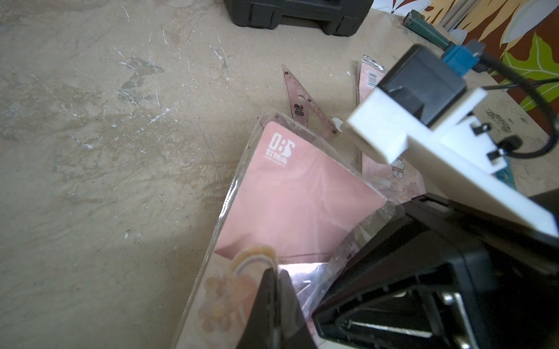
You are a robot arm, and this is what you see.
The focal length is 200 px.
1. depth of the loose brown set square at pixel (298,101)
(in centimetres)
~23.8 centimetres
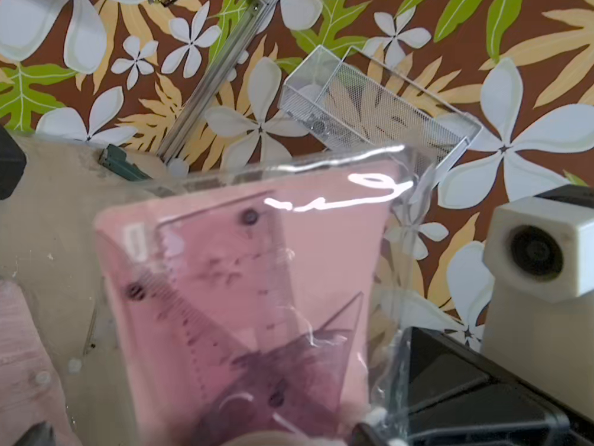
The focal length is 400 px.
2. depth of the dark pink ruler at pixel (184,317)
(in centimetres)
~9.4 centimetres
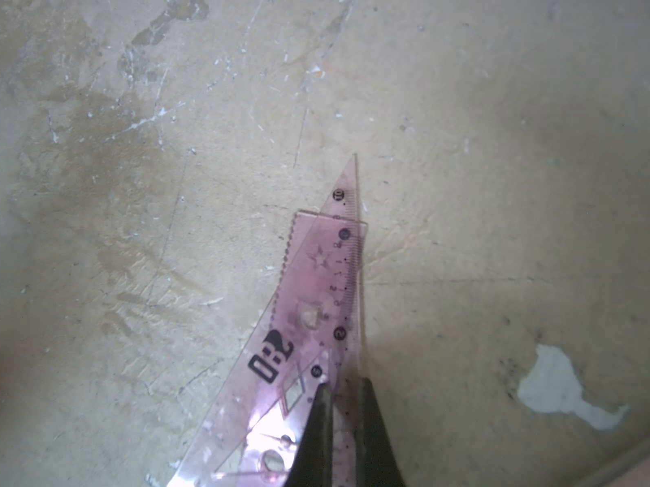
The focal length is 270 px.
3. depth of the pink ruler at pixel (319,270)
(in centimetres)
~10.8 centimetres
